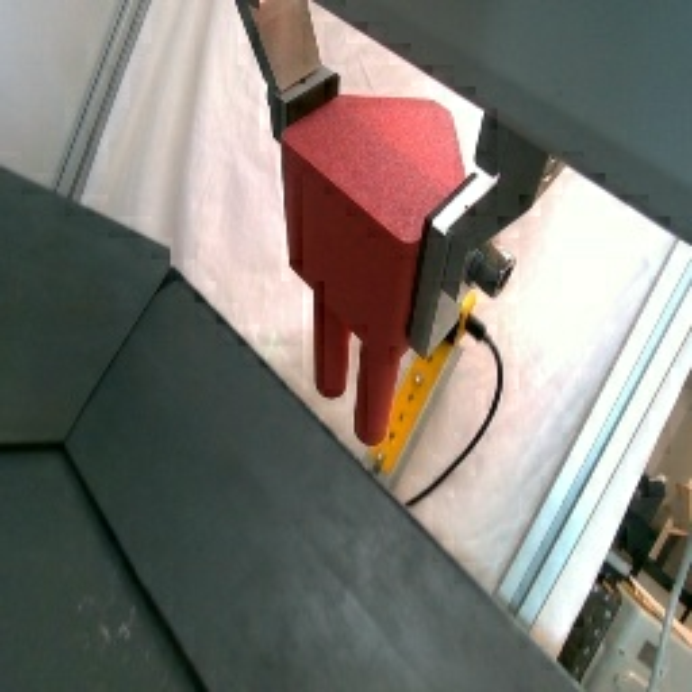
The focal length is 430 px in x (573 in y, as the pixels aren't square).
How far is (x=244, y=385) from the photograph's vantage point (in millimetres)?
484

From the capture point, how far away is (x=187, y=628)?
346mm

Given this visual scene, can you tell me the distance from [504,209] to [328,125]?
0.061m

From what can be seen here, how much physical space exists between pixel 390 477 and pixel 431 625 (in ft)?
0.486

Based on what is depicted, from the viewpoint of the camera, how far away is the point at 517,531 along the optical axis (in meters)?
0.454

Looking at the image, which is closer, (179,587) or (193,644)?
(193,644)

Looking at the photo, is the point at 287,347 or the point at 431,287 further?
the point at 287,347

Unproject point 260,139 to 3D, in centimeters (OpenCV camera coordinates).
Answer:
(-12.4, -25.3, 67.8)

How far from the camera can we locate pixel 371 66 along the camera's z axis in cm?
62.3

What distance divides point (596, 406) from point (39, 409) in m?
0.553

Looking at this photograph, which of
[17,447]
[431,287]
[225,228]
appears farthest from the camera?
[225,228]

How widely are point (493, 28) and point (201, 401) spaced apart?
44.6 centimetres

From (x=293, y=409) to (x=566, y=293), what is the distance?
12.50 inches

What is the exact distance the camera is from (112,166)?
81.6 cm

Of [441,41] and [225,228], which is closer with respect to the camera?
[441,41]

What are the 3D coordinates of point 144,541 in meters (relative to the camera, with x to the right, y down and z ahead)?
(-0.176, 0.132, 0.383)

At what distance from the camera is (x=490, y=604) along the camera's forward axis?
37.1 cm

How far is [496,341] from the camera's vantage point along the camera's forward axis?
49.1 cm

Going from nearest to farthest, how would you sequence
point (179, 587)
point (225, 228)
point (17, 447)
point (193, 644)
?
point (193, 644) → point (179, 587) → point (17, 447) → point (225, 228)

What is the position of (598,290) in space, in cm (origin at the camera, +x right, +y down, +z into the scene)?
(28.1, -4.7, 45.2)

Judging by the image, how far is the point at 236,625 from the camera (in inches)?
13.76

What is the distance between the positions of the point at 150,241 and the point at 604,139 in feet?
1.932

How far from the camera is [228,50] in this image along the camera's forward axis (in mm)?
727
